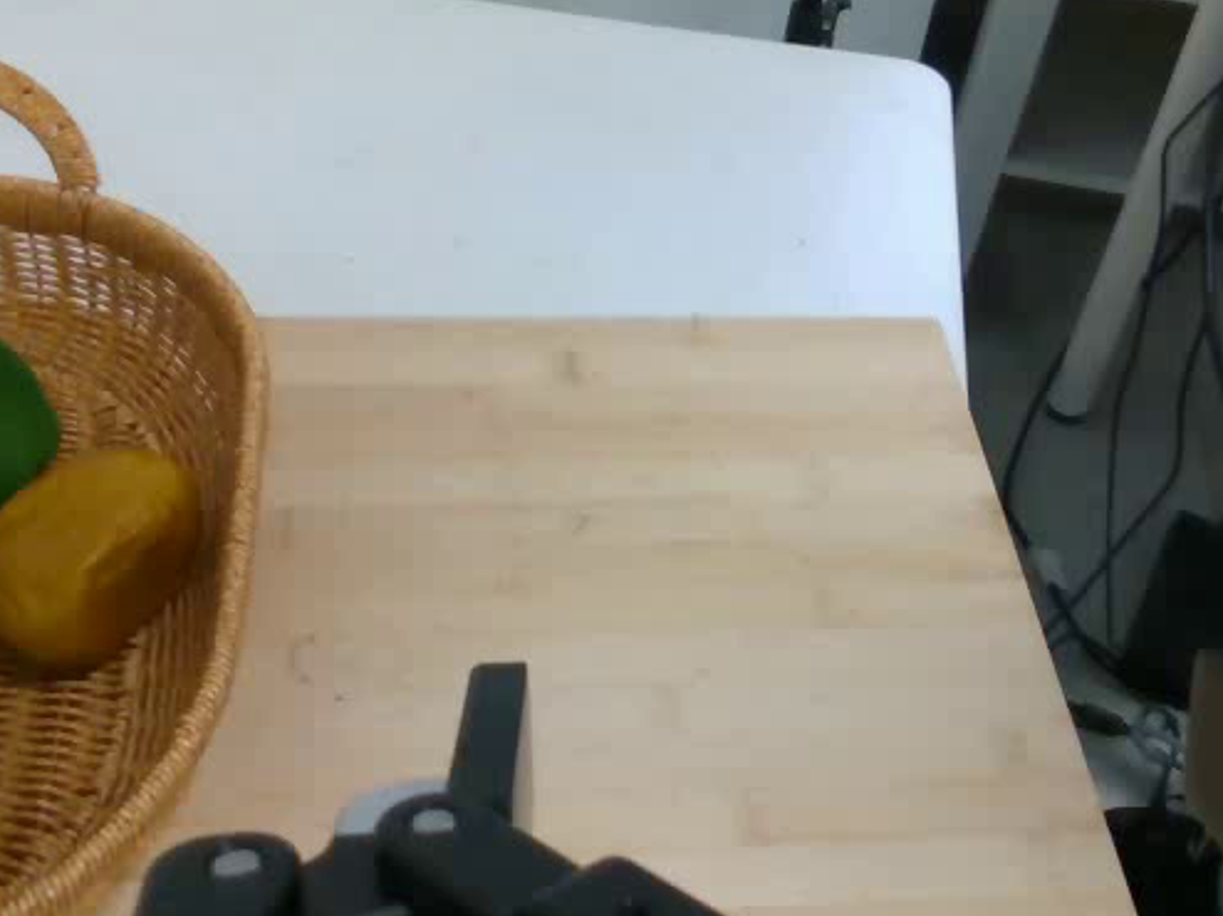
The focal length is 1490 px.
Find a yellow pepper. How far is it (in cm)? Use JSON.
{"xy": [85, 553], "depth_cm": 53.8}
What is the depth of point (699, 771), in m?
0.568
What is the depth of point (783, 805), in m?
0.562
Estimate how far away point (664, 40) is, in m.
0.928
